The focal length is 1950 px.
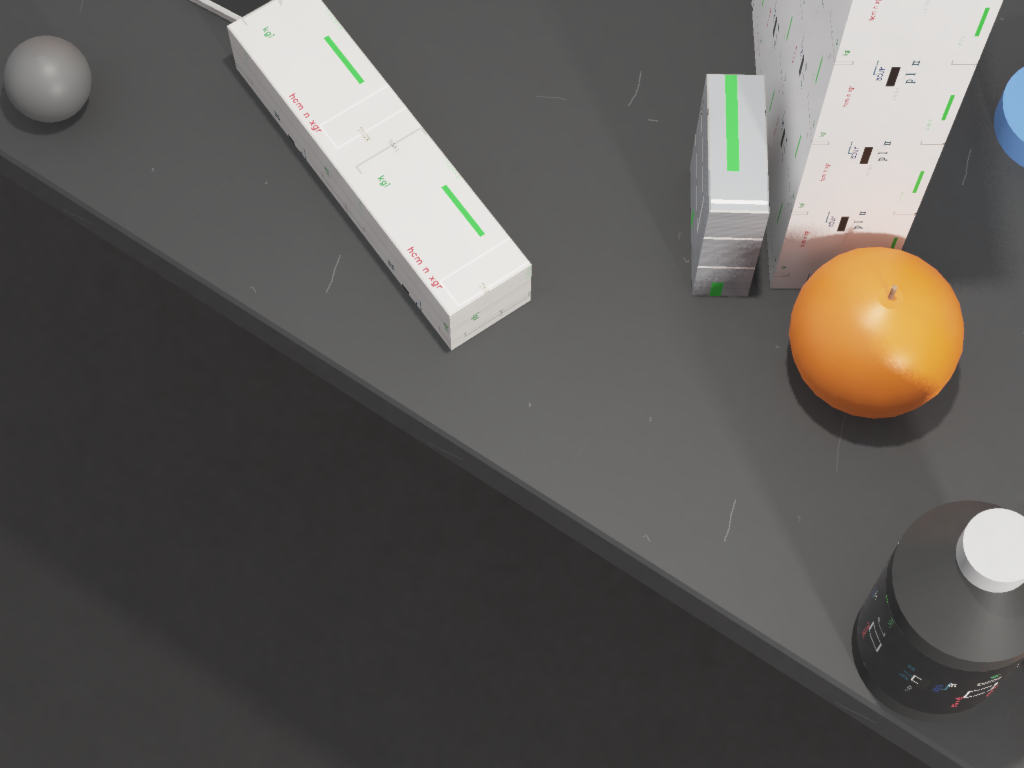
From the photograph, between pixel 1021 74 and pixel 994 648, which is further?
pixel 1021 74

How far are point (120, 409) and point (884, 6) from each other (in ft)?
3.31

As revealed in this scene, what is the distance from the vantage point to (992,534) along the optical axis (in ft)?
2.47

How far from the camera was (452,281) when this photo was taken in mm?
910

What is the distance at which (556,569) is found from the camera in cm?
156.2

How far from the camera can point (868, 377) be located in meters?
0.87

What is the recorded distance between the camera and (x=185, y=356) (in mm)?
1635

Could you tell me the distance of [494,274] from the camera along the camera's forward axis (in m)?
0.91

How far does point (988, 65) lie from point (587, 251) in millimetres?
235

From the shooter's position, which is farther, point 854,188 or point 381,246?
point 381,246

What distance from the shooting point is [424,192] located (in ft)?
3.05

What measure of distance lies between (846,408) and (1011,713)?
6.08 inches

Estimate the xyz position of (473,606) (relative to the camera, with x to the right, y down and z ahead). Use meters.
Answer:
(-0.031, 0.177, 1.550)

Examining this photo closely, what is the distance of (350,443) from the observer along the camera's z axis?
1.60 meters

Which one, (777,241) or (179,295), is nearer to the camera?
(777,241)

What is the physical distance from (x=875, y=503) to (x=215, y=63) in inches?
15.81

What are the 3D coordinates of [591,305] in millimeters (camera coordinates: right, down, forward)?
(39, -38, 950)
